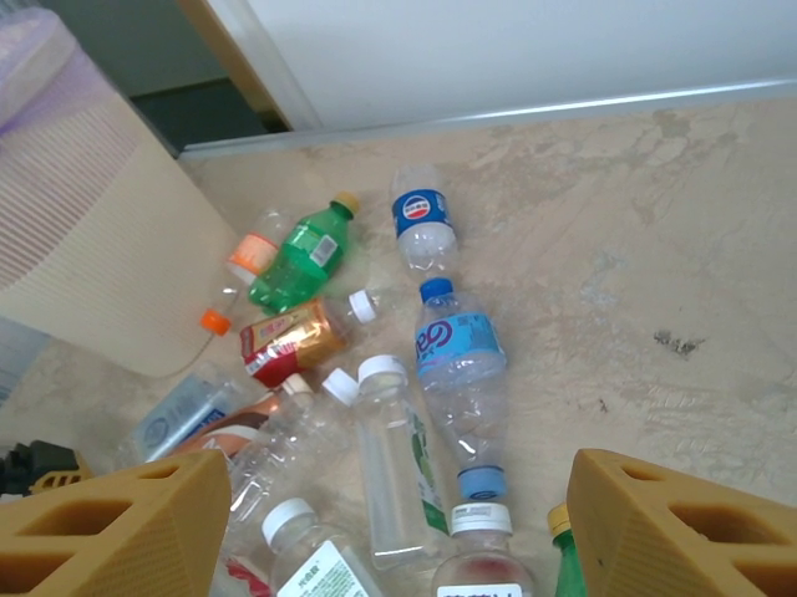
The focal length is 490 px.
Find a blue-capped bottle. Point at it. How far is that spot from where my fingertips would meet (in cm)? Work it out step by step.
Where the fingertips would meet: at (399, 472), depth ≈ 9.4 cm
Blue-capped bottle: at (425, 233), depth ≈ 46.2 cm
Ahead = object depth − fingertip depth = 46.2 − 9.4 = 36.8 cm
Right of the fingertips ≈ 2.7 cm
Down from the fingertips ≈ -9.2 cm
Straight-line distance = √(ahead² + right² + down²) = √(36.8² + 2.7² + (-9.2)²) = 38.0 cm
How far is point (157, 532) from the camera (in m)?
0.069
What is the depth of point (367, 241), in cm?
56.1
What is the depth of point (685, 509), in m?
0.070
